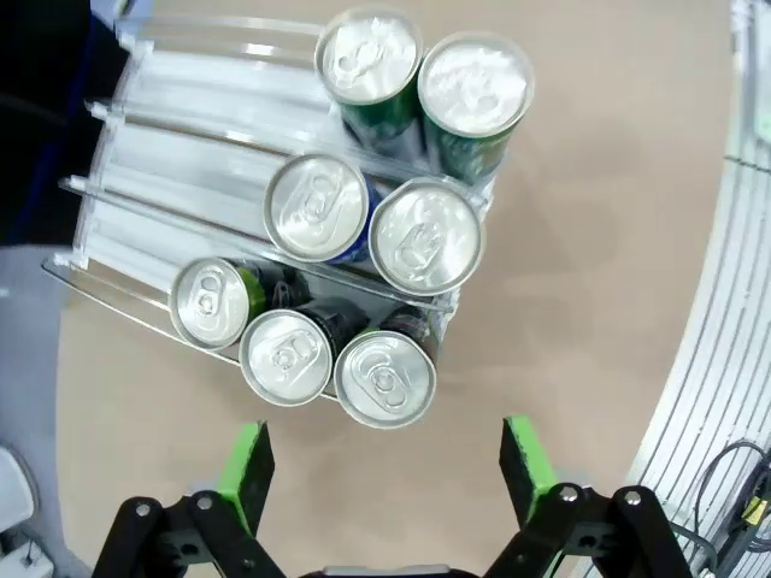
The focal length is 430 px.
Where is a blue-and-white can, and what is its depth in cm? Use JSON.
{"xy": [322, 201], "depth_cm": 19.6}
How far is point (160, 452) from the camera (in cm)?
38.0
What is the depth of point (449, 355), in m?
0.337
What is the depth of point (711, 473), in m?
0.434
